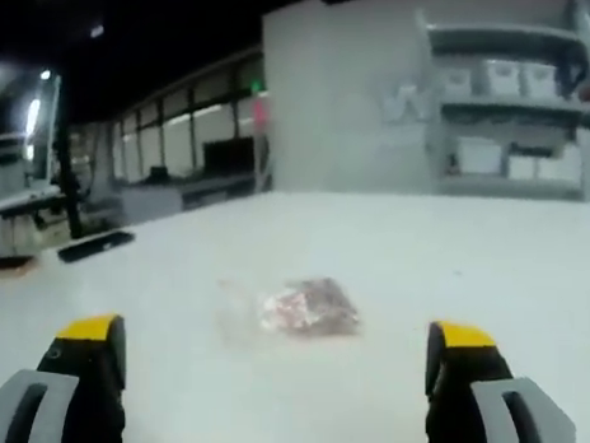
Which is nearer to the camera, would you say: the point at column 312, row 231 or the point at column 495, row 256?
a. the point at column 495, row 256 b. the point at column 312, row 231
a

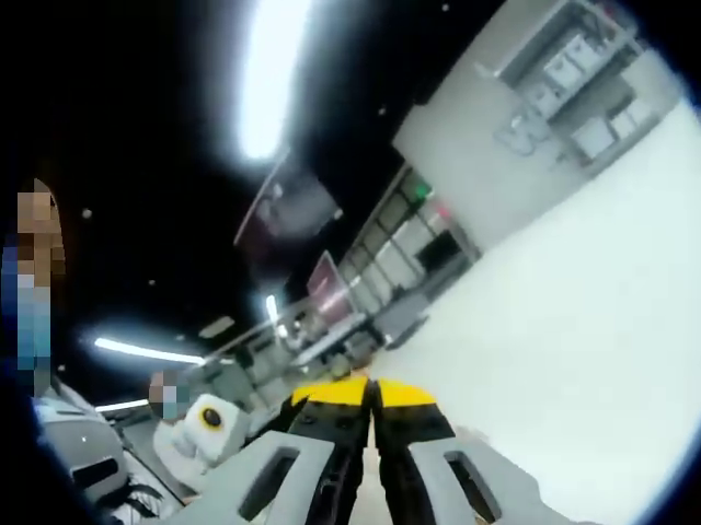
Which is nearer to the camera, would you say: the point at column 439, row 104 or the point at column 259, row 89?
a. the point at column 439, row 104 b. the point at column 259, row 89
b

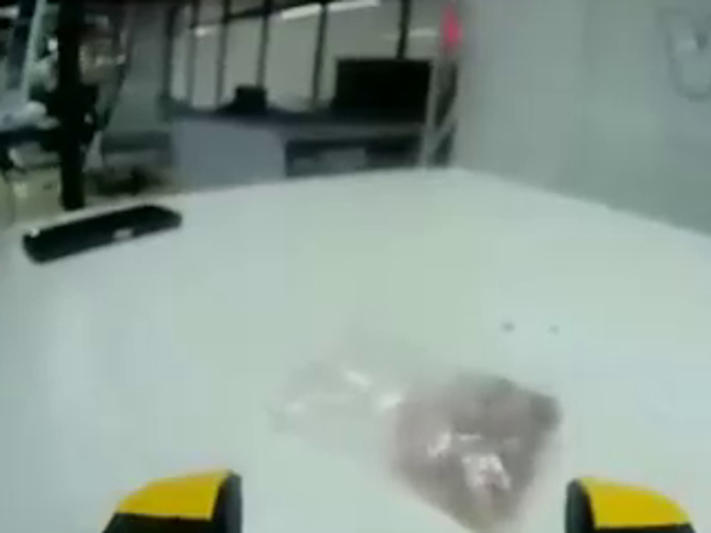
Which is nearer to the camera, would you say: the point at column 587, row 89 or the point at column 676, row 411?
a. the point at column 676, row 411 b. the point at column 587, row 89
a

